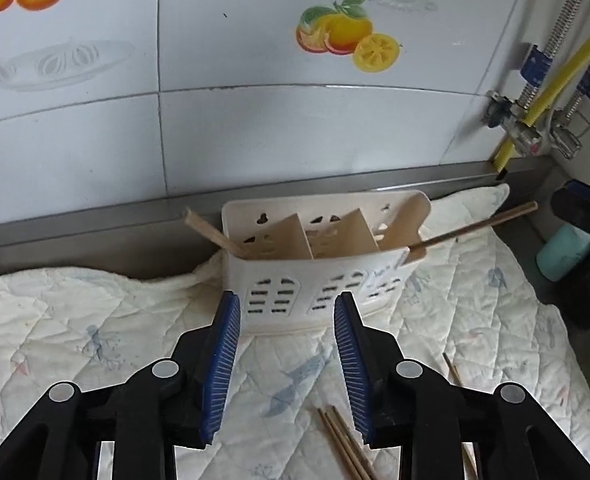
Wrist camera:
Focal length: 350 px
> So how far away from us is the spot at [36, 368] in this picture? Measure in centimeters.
27.6 centimeters.
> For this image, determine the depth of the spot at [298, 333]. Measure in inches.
About 14.7 inches from the camera.
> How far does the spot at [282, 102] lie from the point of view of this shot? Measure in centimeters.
Looks like 27.3 centimeters.
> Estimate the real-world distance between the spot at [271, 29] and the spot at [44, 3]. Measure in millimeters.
They're about 159 millimeters apart.
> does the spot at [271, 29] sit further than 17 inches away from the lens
no
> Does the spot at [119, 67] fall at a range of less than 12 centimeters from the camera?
no
